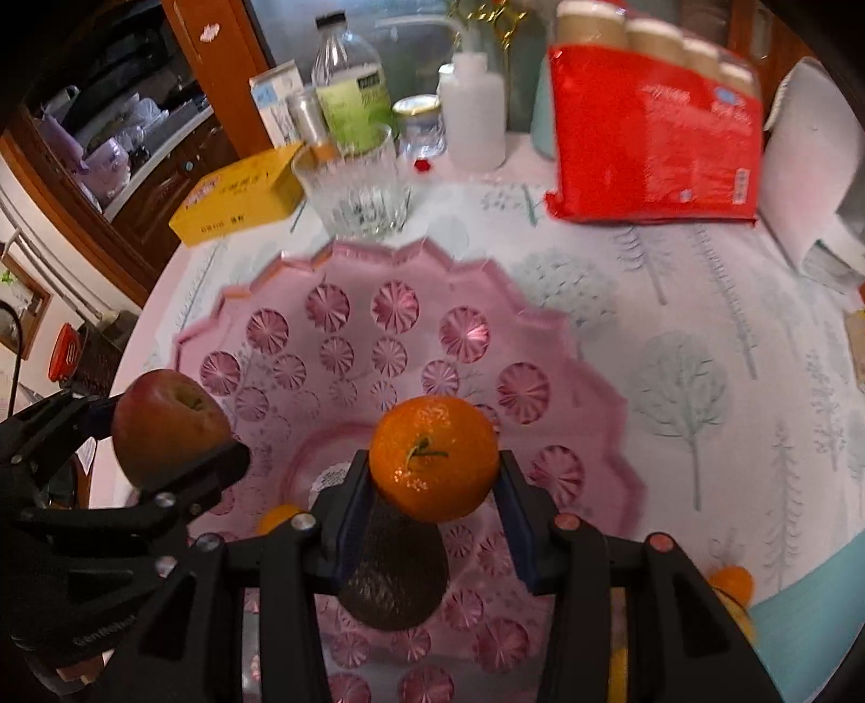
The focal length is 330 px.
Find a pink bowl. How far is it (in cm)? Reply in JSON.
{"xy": [304, 355], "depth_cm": 19.8}
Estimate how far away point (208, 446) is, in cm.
10.9
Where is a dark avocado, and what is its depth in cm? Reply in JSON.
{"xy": [398, 587], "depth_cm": 11.5}
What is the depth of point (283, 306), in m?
0.188
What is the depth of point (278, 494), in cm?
18.7
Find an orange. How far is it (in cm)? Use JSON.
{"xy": [433, 450], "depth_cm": 9.6}
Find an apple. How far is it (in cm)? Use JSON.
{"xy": [169, 420], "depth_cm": 9.6}
